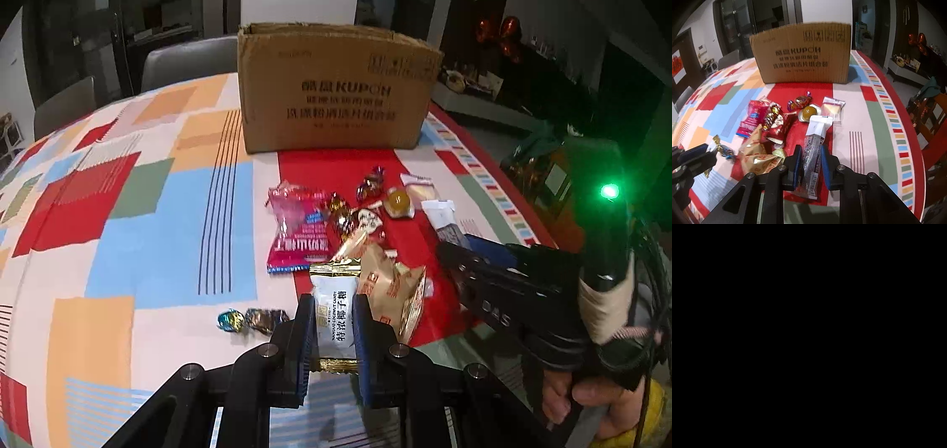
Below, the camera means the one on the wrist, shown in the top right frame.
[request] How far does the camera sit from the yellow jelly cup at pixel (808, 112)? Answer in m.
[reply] 0.18
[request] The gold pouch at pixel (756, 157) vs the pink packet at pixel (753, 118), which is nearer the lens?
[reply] gold pouch
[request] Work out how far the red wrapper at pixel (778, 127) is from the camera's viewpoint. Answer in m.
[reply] 0.16
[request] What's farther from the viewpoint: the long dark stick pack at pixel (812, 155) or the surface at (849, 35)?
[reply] surface at (849, 35)
